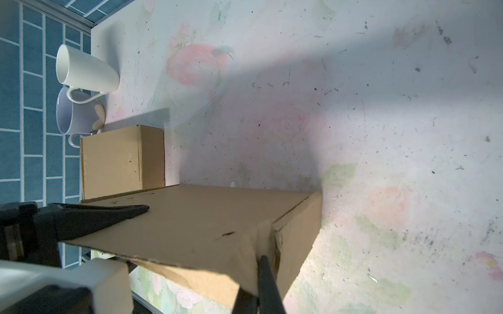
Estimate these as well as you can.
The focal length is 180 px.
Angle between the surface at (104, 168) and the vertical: 89°
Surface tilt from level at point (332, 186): 0°
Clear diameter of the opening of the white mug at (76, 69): 73 mm
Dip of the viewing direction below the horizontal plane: 61°
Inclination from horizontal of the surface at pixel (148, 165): 85°
